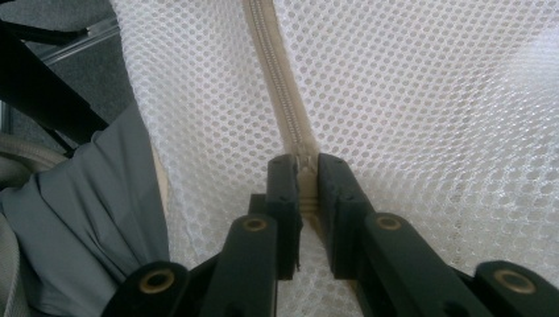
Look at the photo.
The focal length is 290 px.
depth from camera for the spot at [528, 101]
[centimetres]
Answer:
11.9 cm
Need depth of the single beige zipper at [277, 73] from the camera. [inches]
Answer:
4.3 in
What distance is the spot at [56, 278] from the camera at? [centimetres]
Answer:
19.8 cm
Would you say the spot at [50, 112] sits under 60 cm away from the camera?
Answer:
yes
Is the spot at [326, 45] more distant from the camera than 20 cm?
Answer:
no
